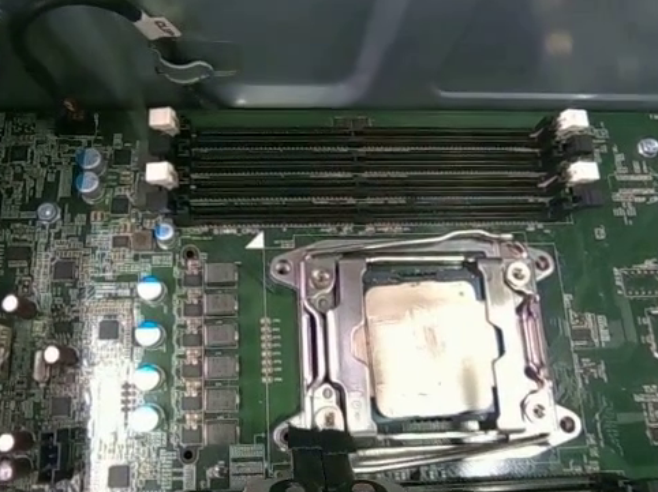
| farther item, the case wall at pixel 262,10 vs the spot at pixel 470,108 | The spot at pixel 470,108. |
| the case wall at pixel 262,10–the spot at pixel 463,250 distance | 107 millimeters. |
| depth to the cpu at pixel 426,349 | 183 millimeters. |
| viewer distance to the spot at pixel 463,250 | 201 millimeters. |
| the spot at pixel 179,269 distance from viewpoint | 187 millimeters. |
| the spot at pixel 586,224 distance to camera | 213 millimeters. |
| the spot at pixel 280,341 distance from lens | 185 millimeters. |
